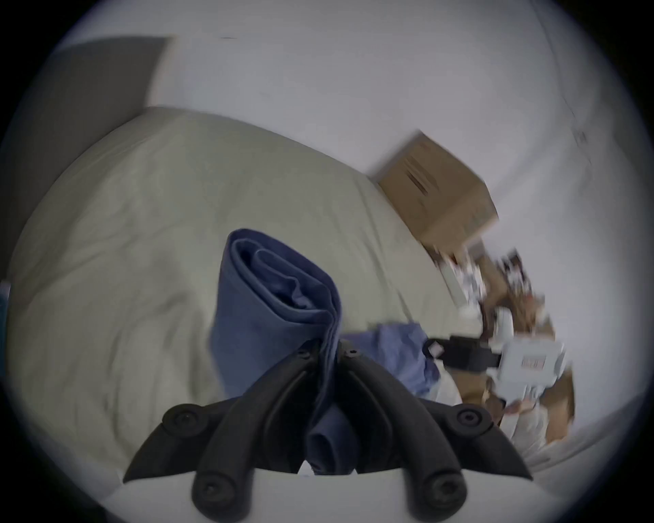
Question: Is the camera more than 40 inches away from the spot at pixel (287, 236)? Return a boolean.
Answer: False

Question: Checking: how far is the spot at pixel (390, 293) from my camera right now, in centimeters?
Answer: ~52.6 centimeters

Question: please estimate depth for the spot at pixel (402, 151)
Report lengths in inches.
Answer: ~43.6 inches

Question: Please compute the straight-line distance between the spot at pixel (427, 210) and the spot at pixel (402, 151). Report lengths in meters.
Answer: ~0.492 meters

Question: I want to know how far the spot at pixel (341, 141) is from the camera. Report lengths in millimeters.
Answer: ~982 millimeters

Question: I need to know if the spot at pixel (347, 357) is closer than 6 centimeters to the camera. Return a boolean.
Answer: False

